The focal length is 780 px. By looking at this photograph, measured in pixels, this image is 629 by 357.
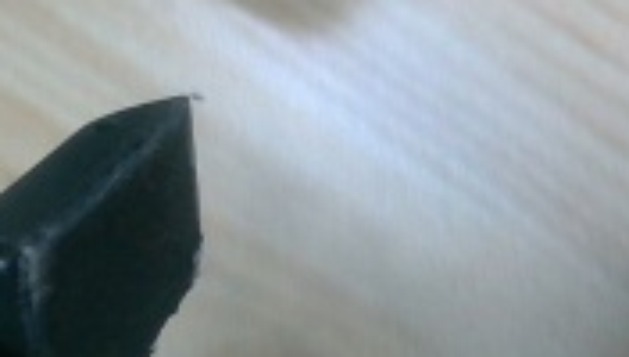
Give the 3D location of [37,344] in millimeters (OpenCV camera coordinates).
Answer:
(-22, 13, 68)

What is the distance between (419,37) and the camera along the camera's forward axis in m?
0.143

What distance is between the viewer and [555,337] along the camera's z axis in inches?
4.57

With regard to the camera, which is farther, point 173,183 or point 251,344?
point 251,344

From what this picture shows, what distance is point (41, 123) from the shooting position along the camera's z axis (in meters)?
0.144

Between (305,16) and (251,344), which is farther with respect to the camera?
(305,16)

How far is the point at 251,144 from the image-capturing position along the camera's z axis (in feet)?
0.450

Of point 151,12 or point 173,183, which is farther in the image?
point 151,12

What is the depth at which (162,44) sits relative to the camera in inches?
5.86

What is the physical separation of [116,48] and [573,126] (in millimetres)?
85

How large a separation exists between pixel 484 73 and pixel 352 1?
30mm

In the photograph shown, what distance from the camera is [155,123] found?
0.090 meters

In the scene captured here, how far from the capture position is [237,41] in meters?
0.147

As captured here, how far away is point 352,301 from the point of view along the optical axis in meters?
0.123

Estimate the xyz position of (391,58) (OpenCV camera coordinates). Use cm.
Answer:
(1.4, -2.2, 14.1)

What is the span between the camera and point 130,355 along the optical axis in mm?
83

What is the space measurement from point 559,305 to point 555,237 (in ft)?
0.036

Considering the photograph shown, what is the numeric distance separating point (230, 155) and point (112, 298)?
0.197ft

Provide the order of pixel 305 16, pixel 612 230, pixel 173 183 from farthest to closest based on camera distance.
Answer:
pixel 305 16
pixel 612 230
pixel 173 183

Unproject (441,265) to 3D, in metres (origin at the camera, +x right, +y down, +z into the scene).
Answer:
(0.020, 0.014, 0.123)

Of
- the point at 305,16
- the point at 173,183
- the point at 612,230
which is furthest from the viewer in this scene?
the point at 305,16

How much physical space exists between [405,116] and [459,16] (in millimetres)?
24

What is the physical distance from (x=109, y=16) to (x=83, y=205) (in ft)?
0.289
